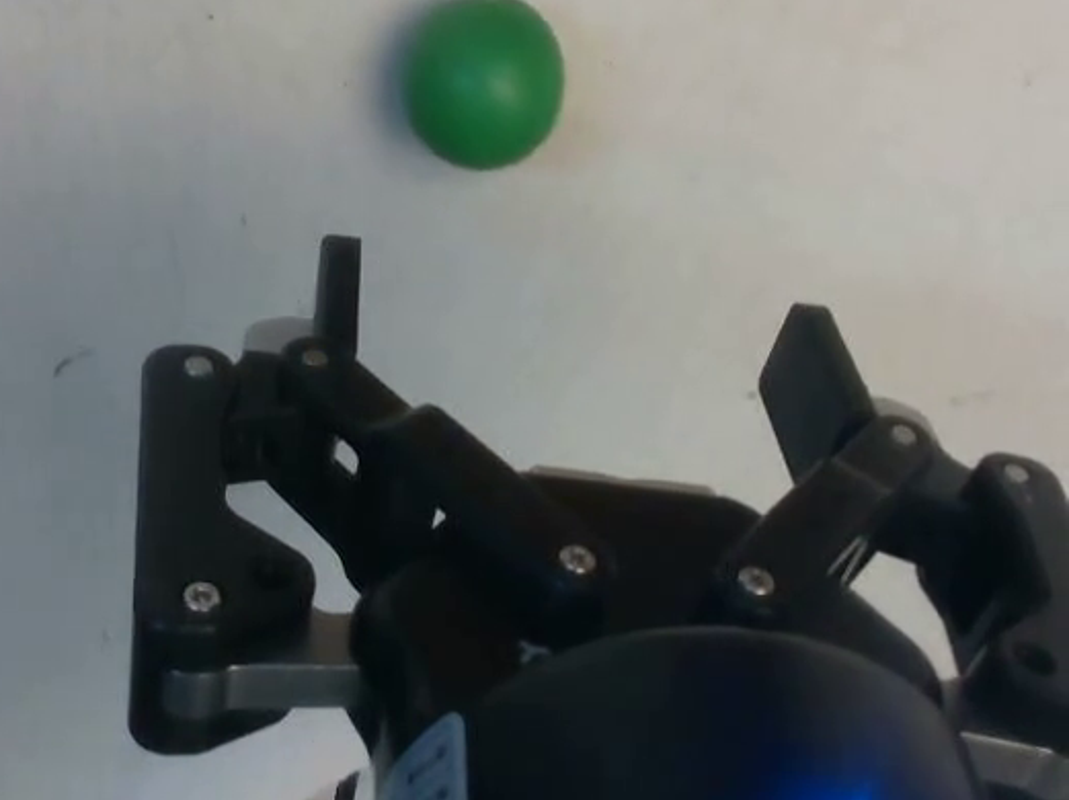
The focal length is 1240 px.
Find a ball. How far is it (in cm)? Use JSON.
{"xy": [481, 78], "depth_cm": 31.3}
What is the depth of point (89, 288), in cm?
39.0
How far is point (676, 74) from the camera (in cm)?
35.2
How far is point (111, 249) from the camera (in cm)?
38.2
